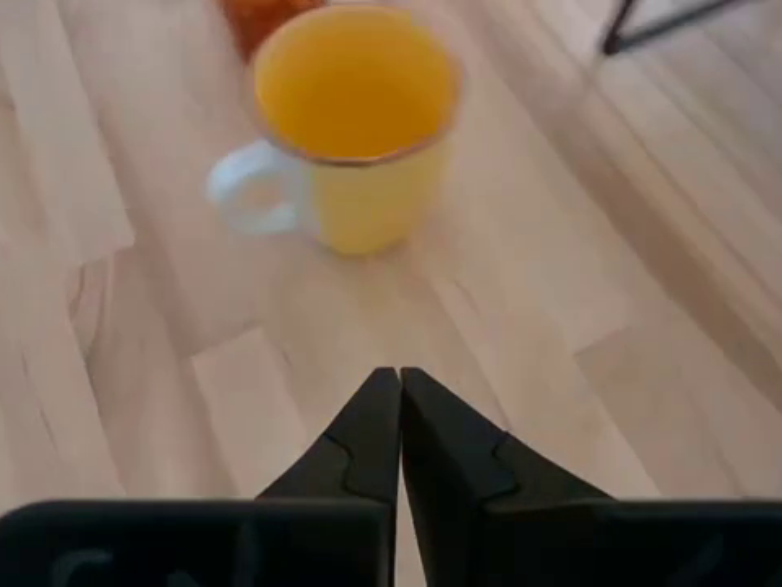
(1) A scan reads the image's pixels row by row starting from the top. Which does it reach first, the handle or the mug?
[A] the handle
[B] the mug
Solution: B
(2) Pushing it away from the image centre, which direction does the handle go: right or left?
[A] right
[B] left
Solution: B
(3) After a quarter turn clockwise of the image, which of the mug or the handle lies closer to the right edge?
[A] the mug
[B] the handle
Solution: A
